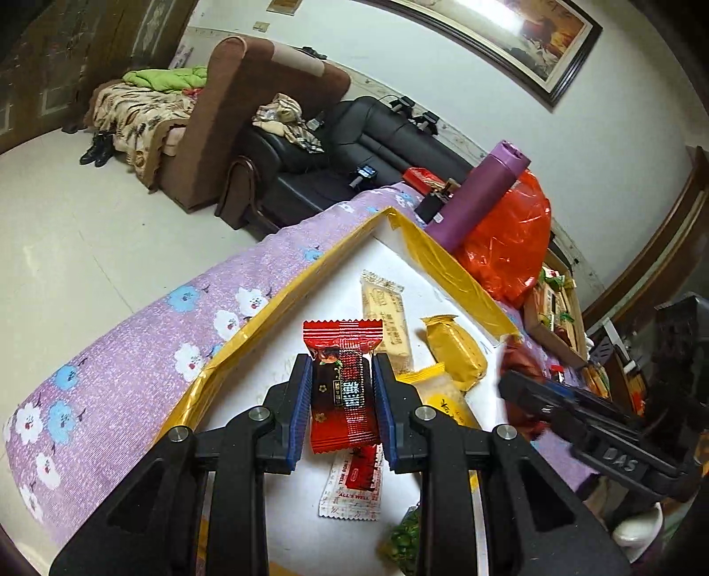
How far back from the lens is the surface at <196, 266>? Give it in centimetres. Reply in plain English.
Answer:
Close to 109.7 cm.
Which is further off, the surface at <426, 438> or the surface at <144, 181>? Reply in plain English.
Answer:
That would be the surface at <144, 181>.
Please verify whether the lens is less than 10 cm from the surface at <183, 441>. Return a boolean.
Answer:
True
